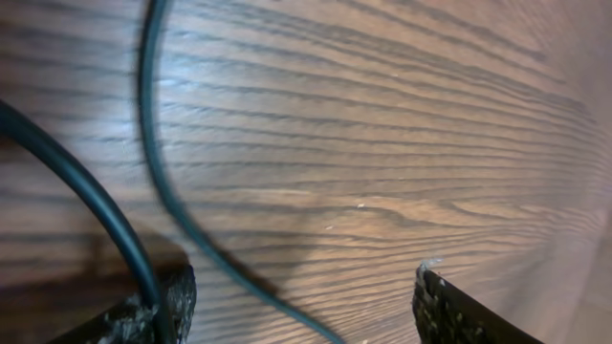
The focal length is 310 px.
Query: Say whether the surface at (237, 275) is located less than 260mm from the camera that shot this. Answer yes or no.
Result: yes
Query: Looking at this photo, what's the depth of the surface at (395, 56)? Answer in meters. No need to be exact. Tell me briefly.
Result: The distance between the lens and the surface at (395, 56) is 0.13m.
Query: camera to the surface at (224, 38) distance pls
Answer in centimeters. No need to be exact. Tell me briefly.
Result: Relative to the camera, the surface at (224, 38) sits at a depth of 9cm.
